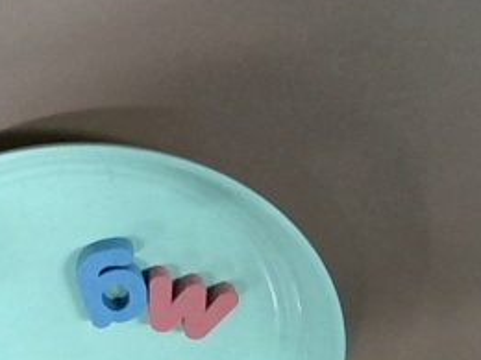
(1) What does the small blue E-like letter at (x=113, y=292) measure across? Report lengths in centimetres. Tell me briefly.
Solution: Somewhere near 2.3 cm.
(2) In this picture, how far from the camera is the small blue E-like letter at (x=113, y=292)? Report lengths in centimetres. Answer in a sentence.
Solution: It's about 27.0 cm away.
